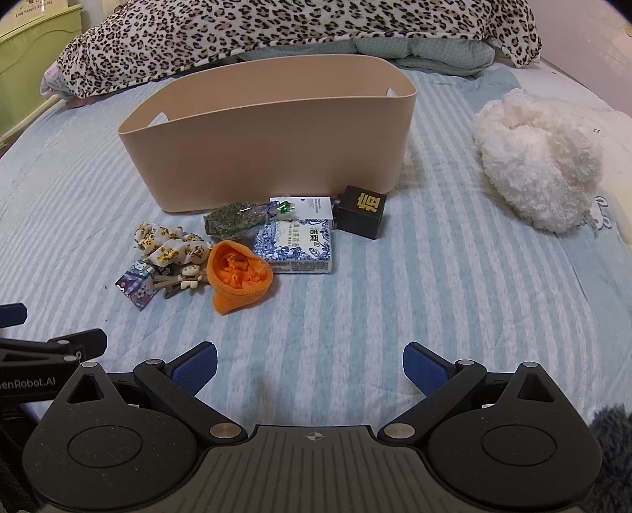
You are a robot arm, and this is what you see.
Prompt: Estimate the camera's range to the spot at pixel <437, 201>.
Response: 29.2 centimeters

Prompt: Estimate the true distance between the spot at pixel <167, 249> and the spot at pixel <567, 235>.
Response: 44.2 centimeters

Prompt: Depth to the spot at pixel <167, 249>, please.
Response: 21.7 centimeters

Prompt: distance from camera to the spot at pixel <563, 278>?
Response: 23.3 centimeters

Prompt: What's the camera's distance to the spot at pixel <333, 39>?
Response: 52.5 centimeters

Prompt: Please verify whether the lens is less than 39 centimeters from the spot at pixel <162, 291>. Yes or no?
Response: Yes

